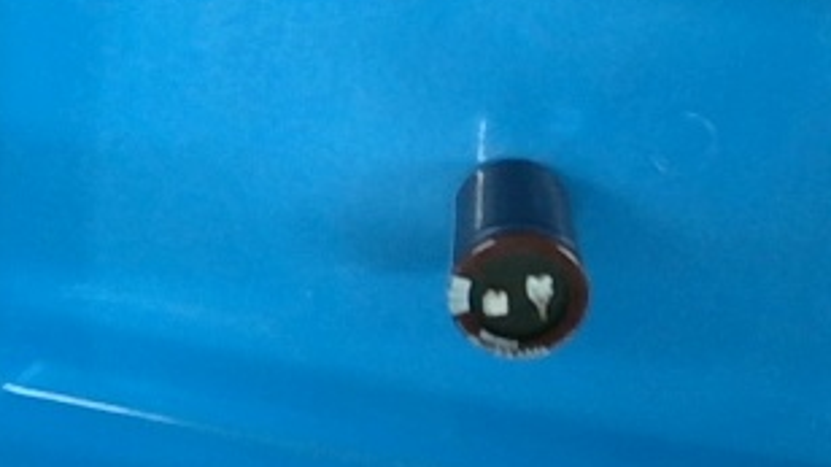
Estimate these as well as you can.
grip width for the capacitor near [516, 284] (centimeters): 2.6
